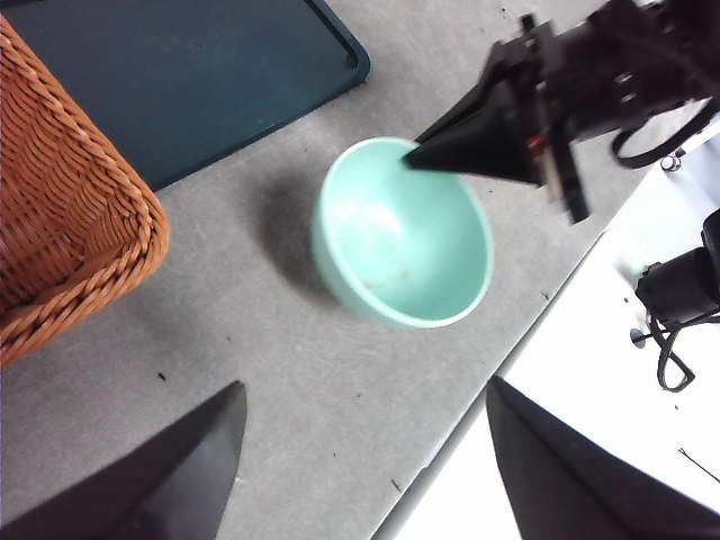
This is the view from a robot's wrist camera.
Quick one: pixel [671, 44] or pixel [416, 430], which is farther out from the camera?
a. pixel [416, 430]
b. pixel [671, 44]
a.
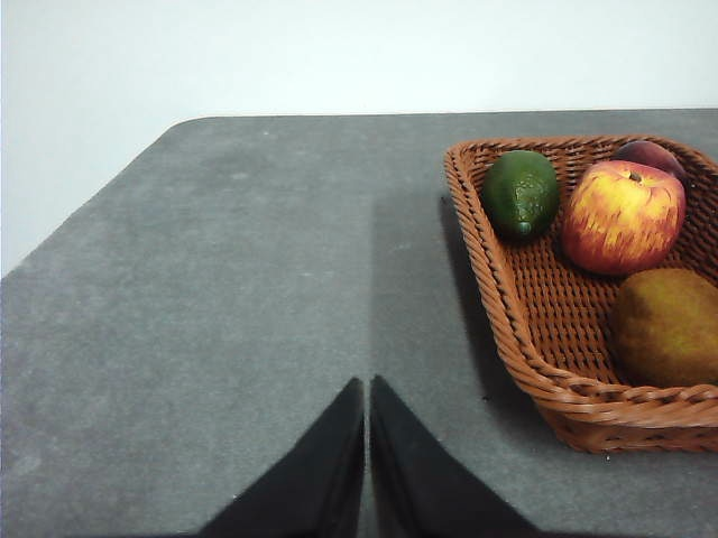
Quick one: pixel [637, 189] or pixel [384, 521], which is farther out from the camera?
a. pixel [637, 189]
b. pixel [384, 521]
a.
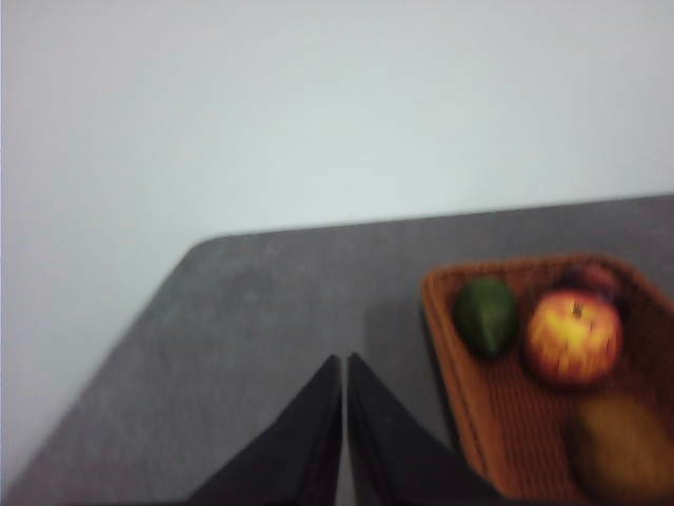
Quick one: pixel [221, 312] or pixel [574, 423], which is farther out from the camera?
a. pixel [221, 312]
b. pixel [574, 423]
a.
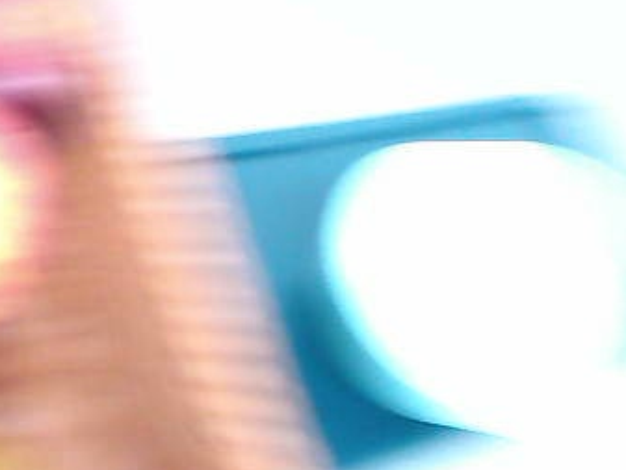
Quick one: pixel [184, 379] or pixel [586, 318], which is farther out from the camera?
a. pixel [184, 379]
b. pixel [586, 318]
b.
